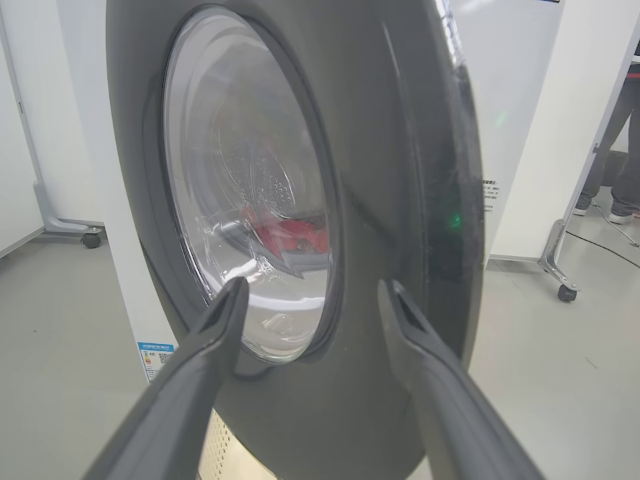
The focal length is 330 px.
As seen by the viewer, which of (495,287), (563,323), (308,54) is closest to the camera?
(308,54)

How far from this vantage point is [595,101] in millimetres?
923

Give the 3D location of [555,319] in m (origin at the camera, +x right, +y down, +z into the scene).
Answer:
(0.702, 0.235, 0.937)

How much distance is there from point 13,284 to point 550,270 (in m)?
1.710

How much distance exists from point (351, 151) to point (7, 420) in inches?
31.29

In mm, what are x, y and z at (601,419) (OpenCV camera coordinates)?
(580, 369, 622)

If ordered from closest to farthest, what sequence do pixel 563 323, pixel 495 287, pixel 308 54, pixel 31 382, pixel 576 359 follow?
pixel 308 54, pixel 31 382, pixel 576 359, pixel 563 323, pixel 495 287

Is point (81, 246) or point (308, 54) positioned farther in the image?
point (81, 246)

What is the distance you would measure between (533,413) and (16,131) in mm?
1561

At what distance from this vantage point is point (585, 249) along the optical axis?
143.4 cm

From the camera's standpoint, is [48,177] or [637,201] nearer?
[48,177]

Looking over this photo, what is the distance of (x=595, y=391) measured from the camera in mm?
690

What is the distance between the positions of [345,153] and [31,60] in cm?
125.4

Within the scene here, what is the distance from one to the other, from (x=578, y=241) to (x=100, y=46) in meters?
1.875

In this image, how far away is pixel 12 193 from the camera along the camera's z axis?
3.193ft

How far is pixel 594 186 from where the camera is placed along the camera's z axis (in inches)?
69.92

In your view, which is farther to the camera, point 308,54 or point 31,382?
point 31,382

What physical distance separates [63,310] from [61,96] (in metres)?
0.637

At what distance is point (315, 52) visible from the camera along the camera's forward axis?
0.415 feet

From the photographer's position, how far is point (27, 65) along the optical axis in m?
0.922

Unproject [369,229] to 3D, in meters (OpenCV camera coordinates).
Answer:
(0.020, -0.004, 0.130)

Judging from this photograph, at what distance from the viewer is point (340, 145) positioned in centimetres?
13.0

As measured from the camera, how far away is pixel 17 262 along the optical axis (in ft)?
3.359
